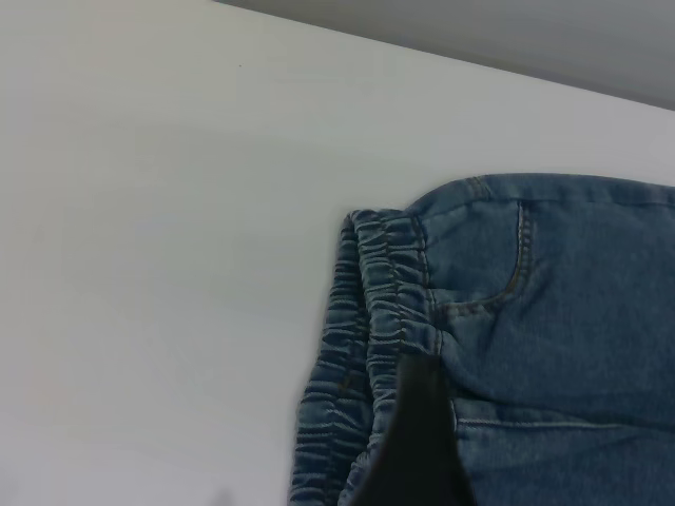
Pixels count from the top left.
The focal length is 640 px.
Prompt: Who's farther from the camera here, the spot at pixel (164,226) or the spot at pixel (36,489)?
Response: The spot at pixel (164,226).

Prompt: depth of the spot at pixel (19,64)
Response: 41.2 cm.

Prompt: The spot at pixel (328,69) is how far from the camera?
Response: 46.8 cm.

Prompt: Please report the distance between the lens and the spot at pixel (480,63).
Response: 56.0 cm.

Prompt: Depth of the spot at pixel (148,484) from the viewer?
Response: 31.4 cm.

